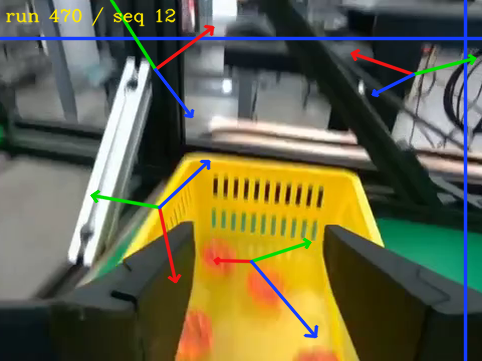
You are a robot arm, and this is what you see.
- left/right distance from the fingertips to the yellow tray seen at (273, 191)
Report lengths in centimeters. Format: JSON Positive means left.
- {"left_cm": -1.6}
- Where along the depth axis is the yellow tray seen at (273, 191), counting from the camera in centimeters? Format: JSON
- {"result_cm": 21.0}
